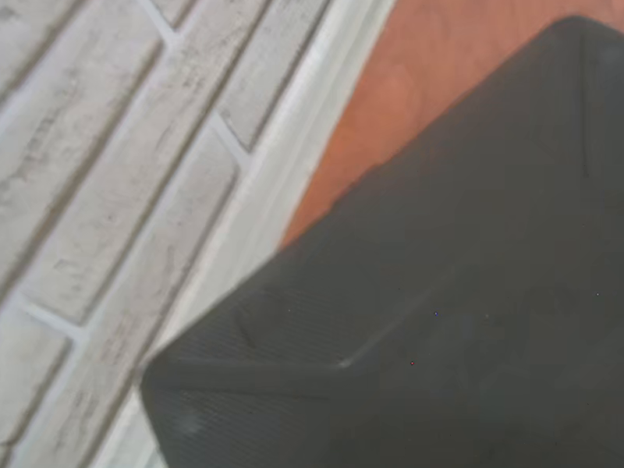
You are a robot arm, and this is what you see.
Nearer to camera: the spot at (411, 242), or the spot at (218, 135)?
The spot at (411, 242).
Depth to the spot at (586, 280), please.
0.151 meters.
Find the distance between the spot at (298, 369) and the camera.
0.182 meters.
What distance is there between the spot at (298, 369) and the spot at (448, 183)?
0.084 meters.
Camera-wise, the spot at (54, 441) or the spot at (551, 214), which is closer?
The spot at (551, 214).
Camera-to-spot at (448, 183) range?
0.195 meters.
